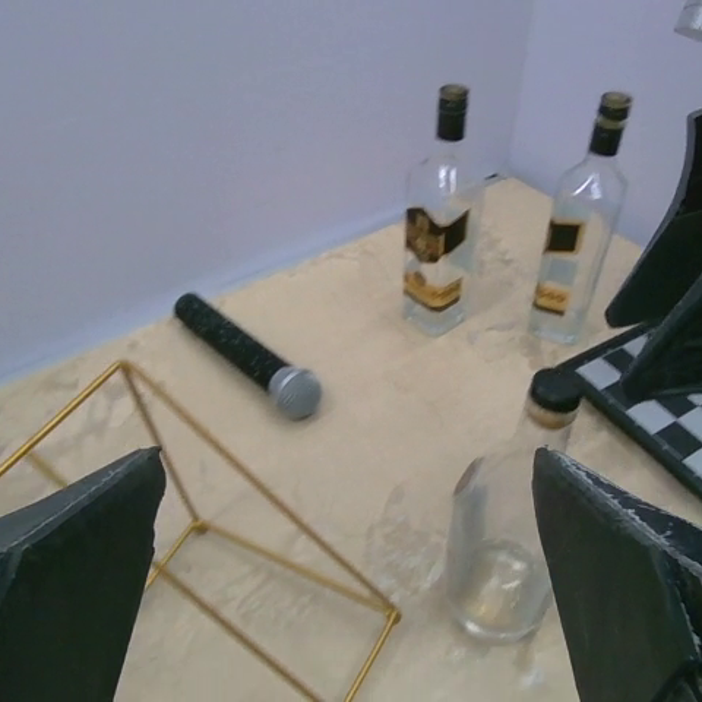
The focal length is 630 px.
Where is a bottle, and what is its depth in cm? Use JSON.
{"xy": [588, 201], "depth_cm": 62.1}
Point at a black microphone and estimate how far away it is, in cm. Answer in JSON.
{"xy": [291, 383], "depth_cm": 62.8}
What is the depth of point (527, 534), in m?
0.416
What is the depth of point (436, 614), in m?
0.508
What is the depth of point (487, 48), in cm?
89.7
